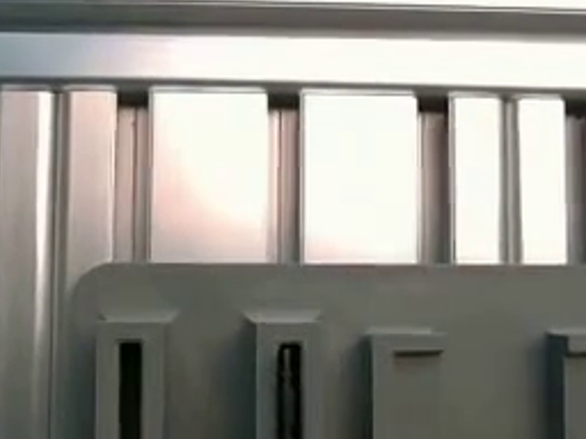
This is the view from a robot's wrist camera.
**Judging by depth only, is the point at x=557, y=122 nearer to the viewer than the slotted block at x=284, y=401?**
nope

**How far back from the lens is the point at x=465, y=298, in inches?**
9.2 in

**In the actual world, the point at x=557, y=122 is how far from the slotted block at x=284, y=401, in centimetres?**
10.8 cm

